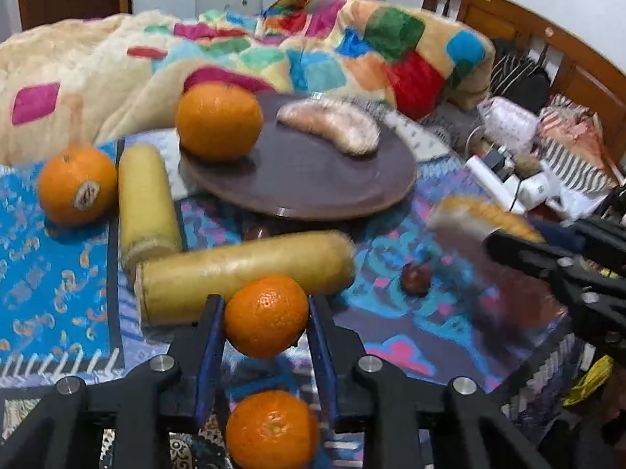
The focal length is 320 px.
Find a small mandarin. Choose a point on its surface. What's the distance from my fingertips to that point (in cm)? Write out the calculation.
Where the fingertips would meet: pixel (267, 306), depth ≈ 13.1 cm
Small mandarin: pixel (267, 315), depth ≈ 10.5 cm
Ahead = object depth − fingertip depth = 10.5 − 13.1 = -2.6 cm
Right of the fingertips ≈ 0.0 cm
Down from the fingertips ≈ -0.4 cm
Total distance = √(ahead² + right² + down²) = √((-2.6)² + 0.0² + (-0.4)²) = 2.6 cm
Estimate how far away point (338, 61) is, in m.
0.573
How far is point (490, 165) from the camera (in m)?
0.587
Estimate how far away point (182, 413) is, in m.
0.063
